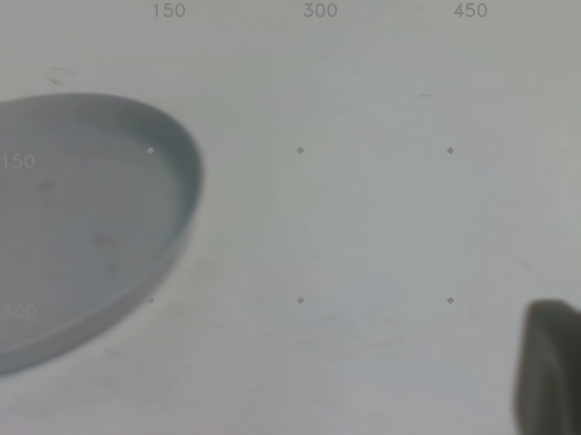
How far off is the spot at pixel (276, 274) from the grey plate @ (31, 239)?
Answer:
0.119m
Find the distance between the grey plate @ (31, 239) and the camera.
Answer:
0.363m
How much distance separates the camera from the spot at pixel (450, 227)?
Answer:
0.344m
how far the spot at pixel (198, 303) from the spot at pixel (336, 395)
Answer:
0.074m
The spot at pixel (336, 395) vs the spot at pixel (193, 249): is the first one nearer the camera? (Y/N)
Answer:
Y
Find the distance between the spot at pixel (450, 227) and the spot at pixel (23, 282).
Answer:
0.189m
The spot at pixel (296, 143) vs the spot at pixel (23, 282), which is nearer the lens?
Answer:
The spot at pixel (23, 282)
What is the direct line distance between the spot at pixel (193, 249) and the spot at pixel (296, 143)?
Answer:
0.087m
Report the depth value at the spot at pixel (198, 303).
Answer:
0.324m
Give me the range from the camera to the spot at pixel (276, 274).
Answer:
0.332m
